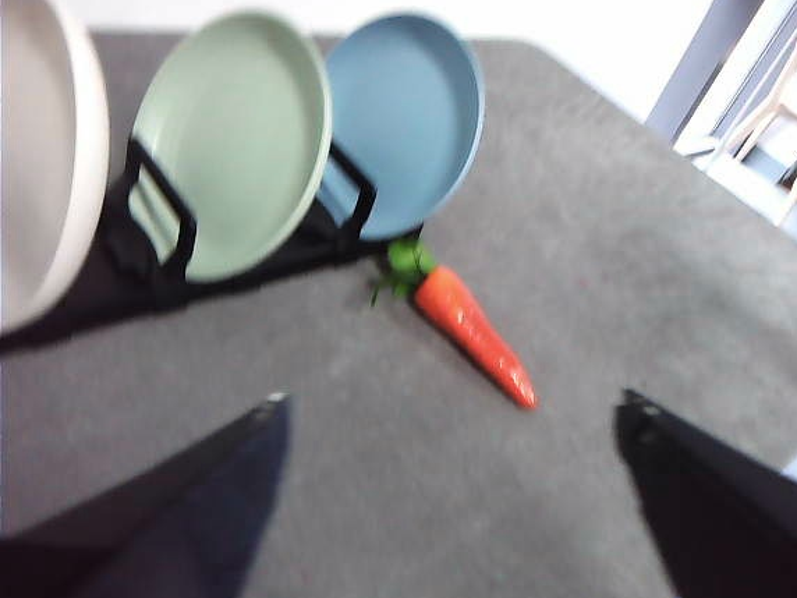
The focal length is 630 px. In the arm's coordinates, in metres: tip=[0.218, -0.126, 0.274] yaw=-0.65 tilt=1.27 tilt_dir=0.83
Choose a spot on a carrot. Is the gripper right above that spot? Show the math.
Carrot: pixel (473, 315)
Going straight down, the gripper lands: below the picture
Gap right in the picture ≈ 0.086 m
Gap up in the picture ≈ 0.313 m
Picture right, in the arm's axes = (cos(yaw), sin(yaw)) = (cos(-0.65), sin(-0.65)) = (0.796, -0.605)
Picture up, in the arm's axes = (-sin(yaw), cos(yaw)) = (0.605, 0.796)
Move = gap right × picture right + gap up × picture up = 0.086 × (0.796, -0.605) + 0.313 × (0.605, 0.796) = (0.258, 0.197) m
Goal = tip + move = (0.218, -0.126) + (0.258, 0.197) = (0.476, 0.071) m
Length of the move = √(0.258² + 0.197²) = 0.325 m
Lined up (within 0.02 m)? 0.325 ≥ 0.02, so no
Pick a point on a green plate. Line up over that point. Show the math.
Green plate: pixel (234, 138)
Going straight down, the gripper lands: below the picture
Gap right in the picture ≈ -0.132 m
Gap up in the picture ≈ 0.374 m
Picture right, in the arm's axes = (cos(yaw), sin(yaw)) = (cos(-0.65), sin(-0.65)) = (0.796, -0.605)
Picture up, in the arm's axes = (-sin(yaw), cos(yaw)) = (0.605, 0.796)
Move = gap right × picture right + gap up × picture up = -0.132 × (0.796, -0.605) + 0.374 × (0.605, 0.796) = (0.121, 0.378) m
Goal = tip + move = (0.218, -0.126) + (0.121, 0.378) = (0.339, 0.252) m
Length of the move = √(0.121² + 0.378²) = 0.397 m
Lined up before moving (within 0.02 m)? 0.397 ≥ 0.02, so no
